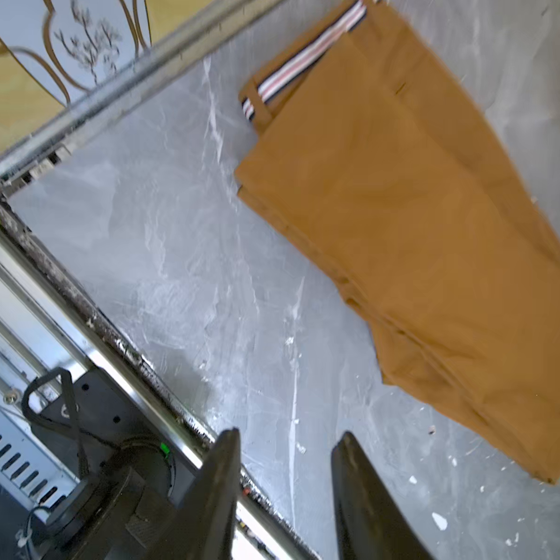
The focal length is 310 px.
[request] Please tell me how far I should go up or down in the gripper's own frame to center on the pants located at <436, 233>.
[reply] Down 0.039 meters.
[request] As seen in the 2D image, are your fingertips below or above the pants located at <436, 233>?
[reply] Below.
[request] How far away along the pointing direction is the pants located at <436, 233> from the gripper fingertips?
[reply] 0.283 meters.
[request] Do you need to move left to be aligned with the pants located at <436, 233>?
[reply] No.
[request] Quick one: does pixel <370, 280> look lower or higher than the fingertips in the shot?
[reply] Higher.
